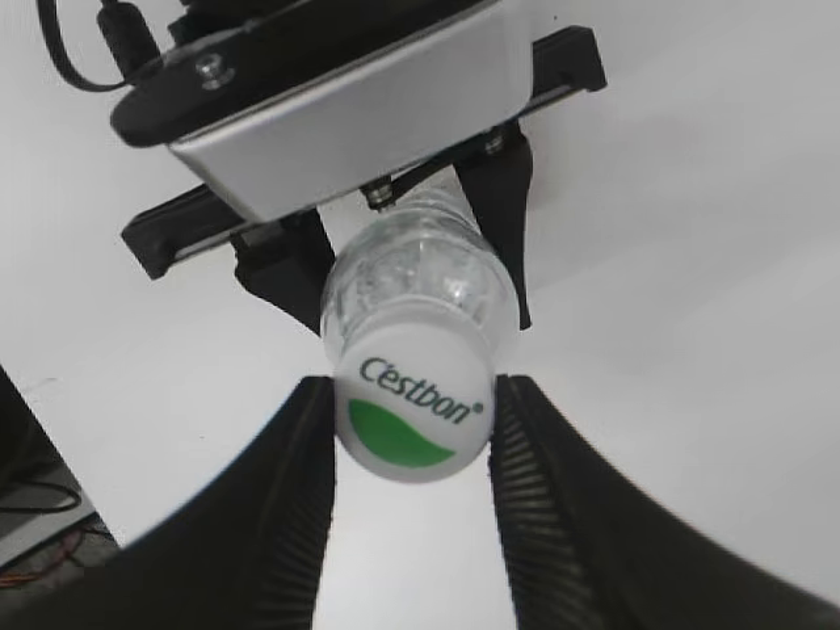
To line the gripper up with the cap near x=410, y=420, it should move 0.1 inches to the left and 0.1 inches up.
